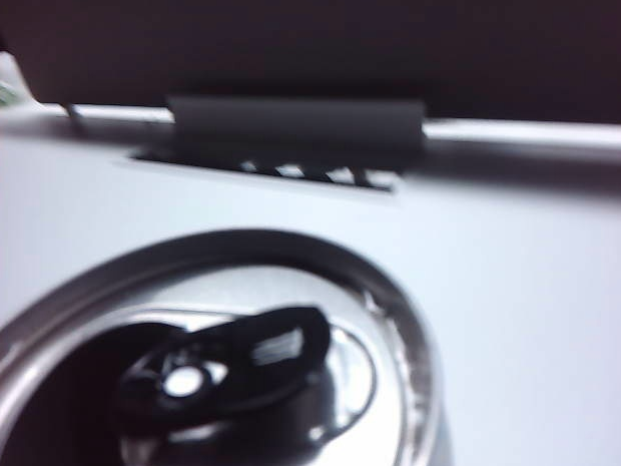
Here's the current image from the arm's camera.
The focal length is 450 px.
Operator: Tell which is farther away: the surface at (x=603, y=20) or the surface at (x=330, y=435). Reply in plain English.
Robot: The surface at (x=603, y=20), it's more distant.
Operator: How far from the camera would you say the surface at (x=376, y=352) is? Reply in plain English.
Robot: 0.247 meters or so.
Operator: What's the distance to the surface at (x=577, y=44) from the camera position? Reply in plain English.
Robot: Close to 0.376 meters.
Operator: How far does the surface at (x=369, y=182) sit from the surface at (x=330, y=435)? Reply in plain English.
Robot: My estimate is 0.266 meters.
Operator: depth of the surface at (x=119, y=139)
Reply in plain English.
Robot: Its depth is about 0.681 meters.
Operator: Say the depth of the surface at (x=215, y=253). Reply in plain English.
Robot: 0.343 meters.
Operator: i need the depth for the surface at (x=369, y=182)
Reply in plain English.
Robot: The depth is 0.432 meters.
